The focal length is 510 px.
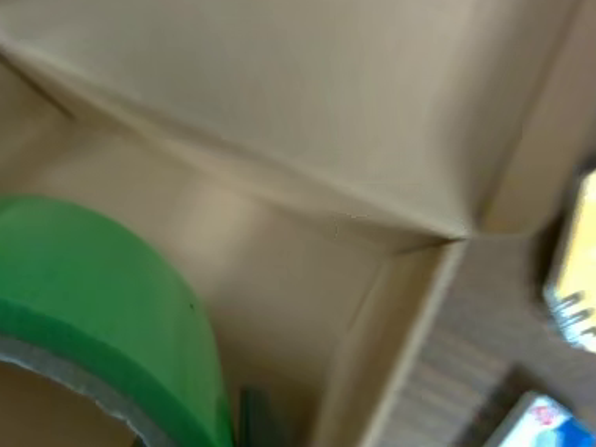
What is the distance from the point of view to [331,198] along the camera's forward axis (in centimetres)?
18.3

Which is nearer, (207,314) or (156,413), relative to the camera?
(156,413)

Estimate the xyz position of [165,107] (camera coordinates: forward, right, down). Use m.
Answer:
(0.169, -0.045, -0.040)

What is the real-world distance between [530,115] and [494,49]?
113 millimetres

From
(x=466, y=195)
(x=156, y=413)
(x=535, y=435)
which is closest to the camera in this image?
(x=156, y=413)

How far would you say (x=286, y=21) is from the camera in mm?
174

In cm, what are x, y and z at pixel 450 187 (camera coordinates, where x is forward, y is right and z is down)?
(16.8, 4.7, -1.1)

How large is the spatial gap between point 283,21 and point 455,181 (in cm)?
7.7

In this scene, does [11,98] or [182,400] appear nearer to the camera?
[182,400]

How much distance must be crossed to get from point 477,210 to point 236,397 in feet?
0.503

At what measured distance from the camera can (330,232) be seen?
26.4cm

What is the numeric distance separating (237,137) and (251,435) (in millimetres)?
114

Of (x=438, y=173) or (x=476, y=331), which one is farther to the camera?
(x=476, y=331)

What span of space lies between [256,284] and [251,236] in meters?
0.025

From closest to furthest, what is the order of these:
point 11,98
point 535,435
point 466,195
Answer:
point 466,195, point 11,98, point 535,435

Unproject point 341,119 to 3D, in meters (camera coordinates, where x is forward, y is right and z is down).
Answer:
(0.171, 0.013, -0.034)

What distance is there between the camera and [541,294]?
0.266 meters

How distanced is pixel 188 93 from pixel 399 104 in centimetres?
7.0

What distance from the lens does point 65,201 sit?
246mm

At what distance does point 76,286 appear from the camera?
2.64 inches

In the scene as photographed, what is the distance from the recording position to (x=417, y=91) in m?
0.172

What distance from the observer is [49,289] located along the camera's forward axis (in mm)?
61

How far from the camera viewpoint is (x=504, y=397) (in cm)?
26.1
